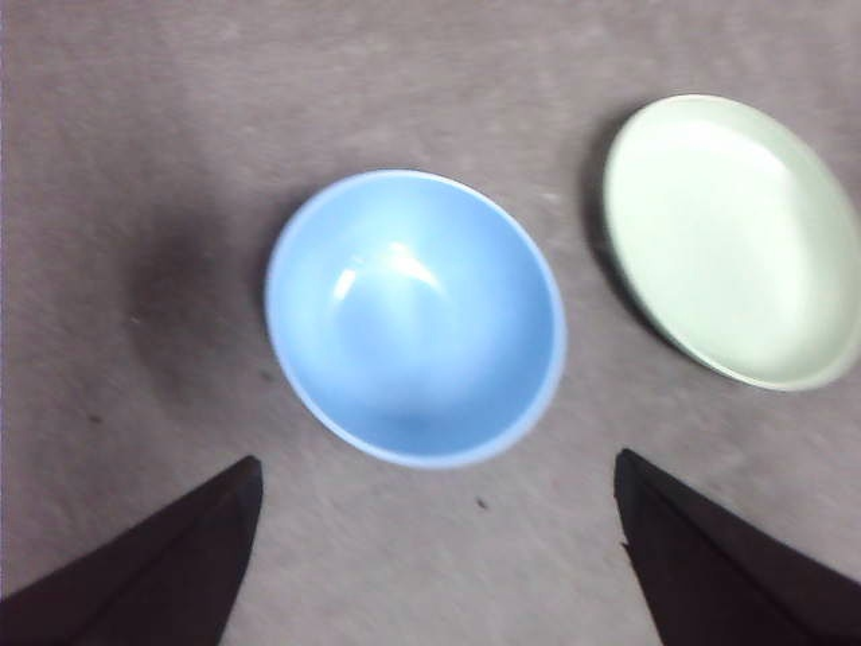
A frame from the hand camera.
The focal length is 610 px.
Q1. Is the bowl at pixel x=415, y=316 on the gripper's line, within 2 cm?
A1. no

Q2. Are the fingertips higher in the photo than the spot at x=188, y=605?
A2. yes

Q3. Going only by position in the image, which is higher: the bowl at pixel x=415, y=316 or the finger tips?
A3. the bowl at pixel x=415, y=316

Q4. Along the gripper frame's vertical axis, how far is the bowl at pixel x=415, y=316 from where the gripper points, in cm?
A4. down by 4.0 cm

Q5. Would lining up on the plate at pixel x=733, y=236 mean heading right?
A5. yes

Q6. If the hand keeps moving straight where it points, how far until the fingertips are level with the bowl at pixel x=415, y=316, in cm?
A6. about 20.1 cm

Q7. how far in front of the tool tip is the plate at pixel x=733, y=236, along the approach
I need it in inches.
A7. about 12.1 in

